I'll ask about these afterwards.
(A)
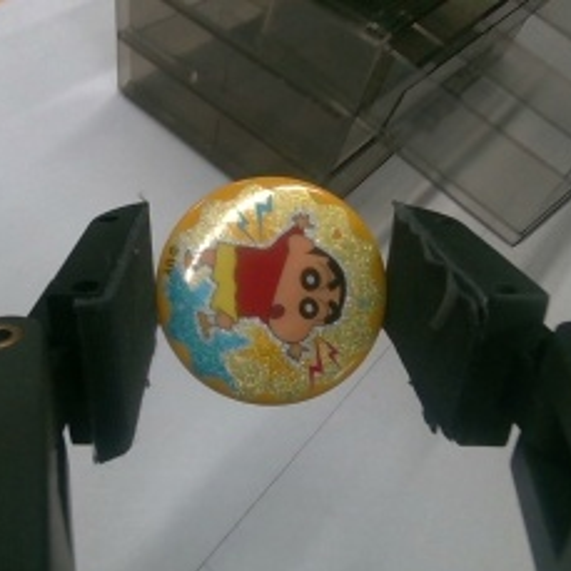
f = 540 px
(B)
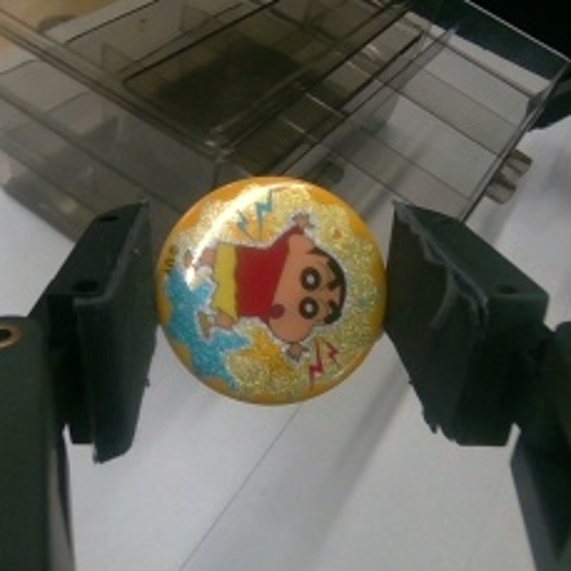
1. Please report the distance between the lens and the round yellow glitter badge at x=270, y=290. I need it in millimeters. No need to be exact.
90 mm
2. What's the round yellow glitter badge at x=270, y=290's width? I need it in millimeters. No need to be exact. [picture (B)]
39 mm
